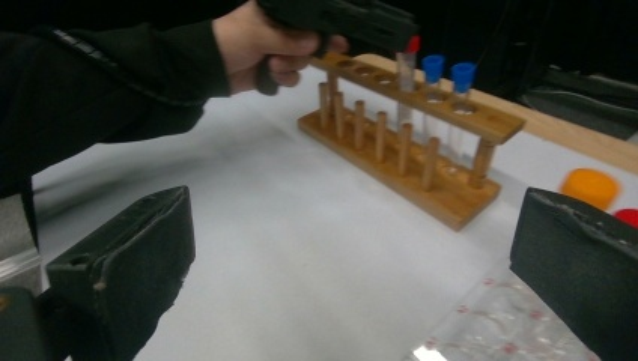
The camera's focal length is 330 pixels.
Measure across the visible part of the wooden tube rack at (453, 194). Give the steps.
True size ≈ 19.6 cm
Edge pixels: (316, 111), (487, 173)
Size in pixels = √((487 - 316)² + (173 - 111)²) = 182 px
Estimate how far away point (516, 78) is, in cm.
148.8
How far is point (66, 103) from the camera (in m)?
0.267
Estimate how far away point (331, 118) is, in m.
0.412
